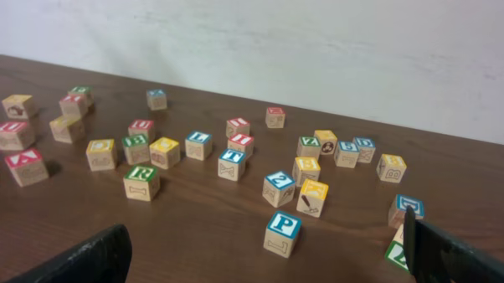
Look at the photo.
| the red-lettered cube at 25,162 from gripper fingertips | 35.9 centimetres |
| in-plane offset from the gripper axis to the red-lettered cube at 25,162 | left by 28.4 centimetres, down by 7.5 centimetres |
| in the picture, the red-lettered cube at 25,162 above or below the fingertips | above |
